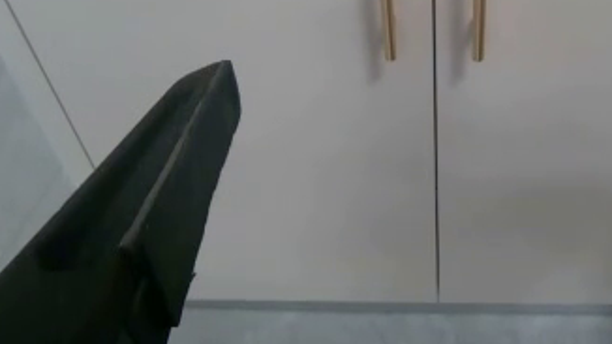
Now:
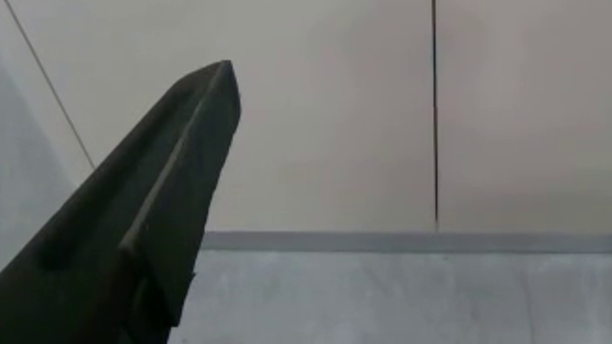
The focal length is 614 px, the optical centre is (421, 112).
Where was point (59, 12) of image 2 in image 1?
[116, 136]
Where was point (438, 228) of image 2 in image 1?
[439, 298]
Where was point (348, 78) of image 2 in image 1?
[361, 185]
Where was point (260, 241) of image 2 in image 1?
[280, 302]
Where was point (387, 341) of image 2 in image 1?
out of view
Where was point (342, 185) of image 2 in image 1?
[355, 265]
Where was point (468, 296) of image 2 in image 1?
out of view
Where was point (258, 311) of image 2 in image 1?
out of view
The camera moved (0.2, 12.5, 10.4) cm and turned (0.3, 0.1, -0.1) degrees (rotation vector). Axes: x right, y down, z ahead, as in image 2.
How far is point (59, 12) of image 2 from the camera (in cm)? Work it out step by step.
Match in image 1: (116, 136)
Lens distortion: small
With the camera's turn undone = (116, 136) rotated by (-0.3, -0.1, 0.1) degrees = (115, 139)
Disparity in y = 139 − 12 = 127 px
Pixels from centre = 139 − 112 = 27 px
Depth = (focal length × move down − pixels from centre × move ahead) ÷ disparity = (614 × 12.5 − 27 × 10.4) ÷ 127 = (7675 − 280.8) ÷ 127 = 7394.2 ÷ 127 = 58.2 cm
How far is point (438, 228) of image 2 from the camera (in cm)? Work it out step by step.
Match in image 1: (439, 298)
Lens distortion: small
With the camera's turn undone = (439, 298) rotated by (-0.3, -0.1, 0.1) degrees = (438, 302)
Disparity in y = 302 − 228 = 74 px
Pixels from centre = 302 − 112 = 190 px
Depth = (focal length × move down − pixels from centre × move ahead) ÷ disparity = (614 × 12.5 − 190 × 10.4) ÷ 74 = (7675 − 1976) ÷ 74 = 5699 ÷ 74 = 77.0 cm
